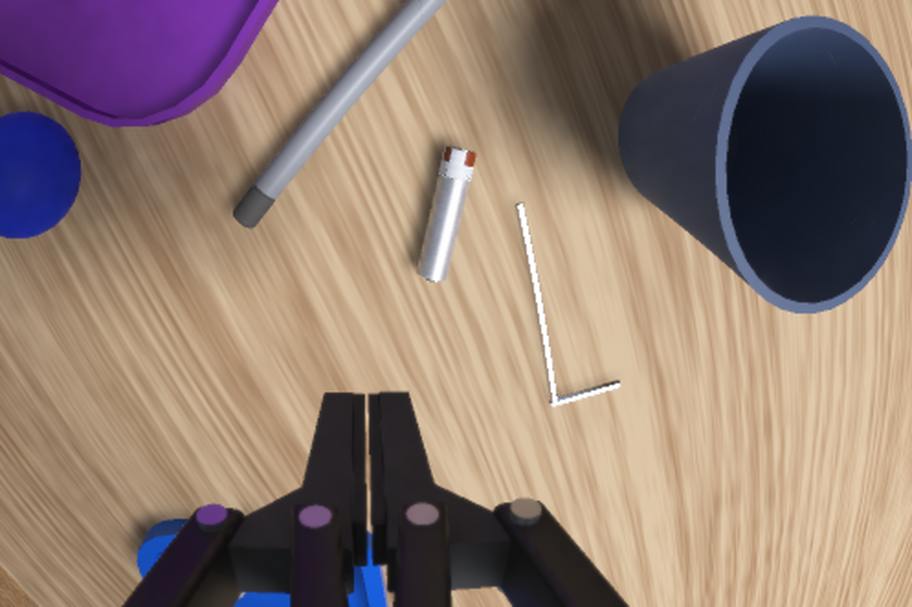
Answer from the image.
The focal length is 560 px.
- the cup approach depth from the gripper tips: 5.7 centimetres
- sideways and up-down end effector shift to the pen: 0.9 centimetres left / 5.8 centimetres up
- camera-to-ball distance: 13.8 centimetres
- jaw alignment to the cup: 14.2 centimetres right / 5.5 centimetres up
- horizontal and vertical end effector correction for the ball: 10.2 centimetres left / 4.8 centimetres up
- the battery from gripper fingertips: 8.4 centimetres
